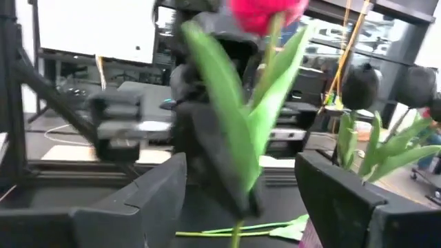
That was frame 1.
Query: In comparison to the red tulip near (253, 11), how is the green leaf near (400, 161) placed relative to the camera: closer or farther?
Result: farther
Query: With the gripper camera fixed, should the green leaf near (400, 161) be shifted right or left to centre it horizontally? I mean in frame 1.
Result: left
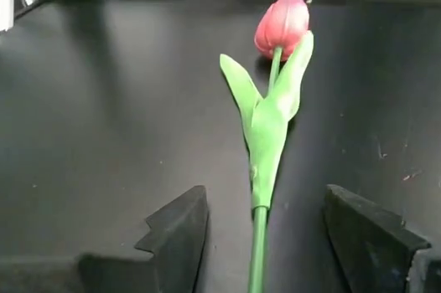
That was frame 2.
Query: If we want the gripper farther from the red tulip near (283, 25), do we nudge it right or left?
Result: left
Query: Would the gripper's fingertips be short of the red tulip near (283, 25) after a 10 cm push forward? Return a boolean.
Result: False
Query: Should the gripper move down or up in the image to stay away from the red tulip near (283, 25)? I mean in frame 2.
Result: down
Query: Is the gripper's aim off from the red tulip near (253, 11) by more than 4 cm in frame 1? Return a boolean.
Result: True
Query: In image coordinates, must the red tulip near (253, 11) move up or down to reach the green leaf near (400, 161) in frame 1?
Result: down
